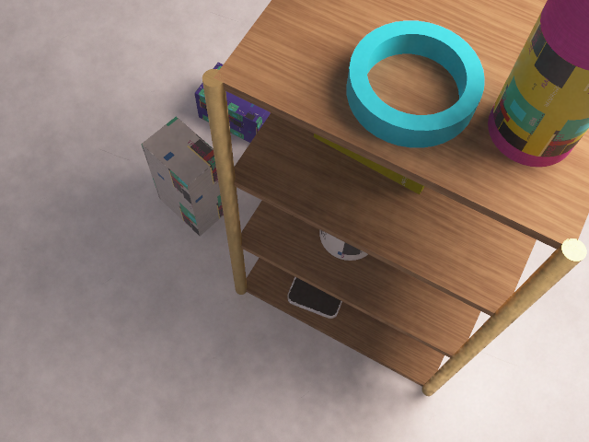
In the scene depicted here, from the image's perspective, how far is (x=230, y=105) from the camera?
3.401 ft

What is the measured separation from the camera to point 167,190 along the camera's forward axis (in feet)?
3.169

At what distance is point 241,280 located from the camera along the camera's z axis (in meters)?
0.925

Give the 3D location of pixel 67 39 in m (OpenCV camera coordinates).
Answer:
(-0.395, -0.317, 1.169)

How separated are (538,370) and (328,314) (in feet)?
1.004

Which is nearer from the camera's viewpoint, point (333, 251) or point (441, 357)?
point (333, 251)

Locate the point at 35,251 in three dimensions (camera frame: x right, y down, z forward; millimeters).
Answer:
(-385, 46, 998)

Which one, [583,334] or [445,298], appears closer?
[445,298]

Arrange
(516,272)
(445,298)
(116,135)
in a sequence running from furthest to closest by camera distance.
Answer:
(116,135)
(445,298)
(516,272)

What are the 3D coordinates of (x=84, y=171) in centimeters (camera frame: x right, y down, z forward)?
(-33.2, -7.8, 105.8)

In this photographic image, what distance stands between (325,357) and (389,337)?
9.5cm

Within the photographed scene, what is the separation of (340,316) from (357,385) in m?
0.098

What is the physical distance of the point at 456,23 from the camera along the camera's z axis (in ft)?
1.841

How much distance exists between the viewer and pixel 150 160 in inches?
36.20

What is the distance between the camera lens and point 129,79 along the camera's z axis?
1.136 metres

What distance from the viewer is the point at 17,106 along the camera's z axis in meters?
1.107

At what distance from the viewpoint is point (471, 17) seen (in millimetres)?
564

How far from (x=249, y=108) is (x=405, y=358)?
17.33 inches

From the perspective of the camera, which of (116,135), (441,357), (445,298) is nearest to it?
(445,298)

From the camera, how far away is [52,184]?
3.434 ft

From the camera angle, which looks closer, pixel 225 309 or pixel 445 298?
pixel 445 298

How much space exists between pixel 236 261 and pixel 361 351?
8.93 inches

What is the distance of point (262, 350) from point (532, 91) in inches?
23.74
